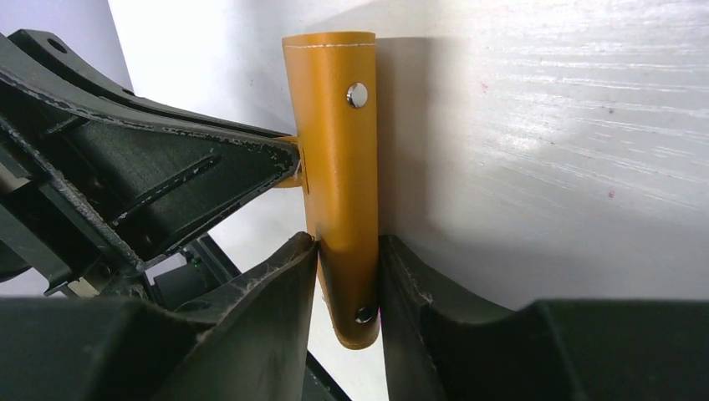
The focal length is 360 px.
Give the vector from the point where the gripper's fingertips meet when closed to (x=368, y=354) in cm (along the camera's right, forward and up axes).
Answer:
(1.2, 4.8, -6.7)

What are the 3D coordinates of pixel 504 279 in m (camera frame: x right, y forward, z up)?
(0.047, 0.111, -0.025)

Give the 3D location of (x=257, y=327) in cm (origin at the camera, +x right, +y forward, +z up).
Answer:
(-1.5, 5.9, -2.1)

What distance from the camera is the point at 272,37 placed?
176mm

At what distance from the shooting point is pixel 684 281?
0.075 metres

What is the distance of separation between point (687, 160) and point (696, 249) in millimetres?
18

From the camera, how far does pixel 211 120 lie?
16.1 cm

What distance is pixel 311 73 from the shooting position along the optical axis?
10.1 cm

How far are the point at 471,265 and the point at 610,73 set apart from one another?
6.8cm

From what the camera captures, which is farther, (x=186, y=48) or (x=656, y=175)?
(x=186, y=48)

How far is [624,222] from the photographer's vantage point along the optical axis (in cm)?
8.0

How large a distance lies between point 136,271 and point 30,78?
3.09 inches

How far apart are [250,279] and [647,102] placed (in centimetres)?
9.7

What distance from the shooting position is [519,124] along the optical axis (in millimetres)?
92

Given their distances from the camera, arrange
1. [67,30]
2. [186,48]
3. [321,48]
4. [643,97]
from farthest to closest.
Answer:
[67,30] > [186,48] > [321,48] > [643,97]

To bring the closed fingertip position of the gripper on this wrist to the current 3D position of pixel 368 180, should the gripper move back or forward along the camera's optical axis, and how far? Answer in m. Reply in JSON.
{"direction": "back", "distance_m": 0.037}

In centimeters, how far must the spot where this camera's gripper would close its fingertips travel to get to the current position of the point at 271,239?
12.8

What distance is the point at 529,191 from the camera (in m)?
0.096

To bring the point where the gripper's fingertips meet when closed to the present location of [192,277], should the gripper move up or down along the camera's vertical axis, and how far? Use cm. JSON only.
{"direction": "down", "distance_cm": 7.9}

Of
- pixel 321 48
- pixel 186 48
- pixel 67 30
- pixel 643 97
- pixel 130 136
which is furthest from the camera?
pixel 67 30

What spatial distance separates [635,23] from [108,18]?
2.283ft

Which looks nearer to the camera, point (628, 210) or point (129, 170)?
point (628, 210)

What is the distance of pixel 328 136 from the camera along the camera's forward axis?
105 mm

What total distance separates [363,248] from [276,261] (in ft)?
0.099

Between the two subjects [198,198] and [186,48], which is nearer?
[198,198]

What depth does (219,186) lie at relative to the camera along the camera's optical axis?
0.156 metres

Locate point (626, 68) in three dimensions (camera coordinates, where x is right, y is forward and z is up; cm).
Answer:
(5.5, 7.2, 2.6)
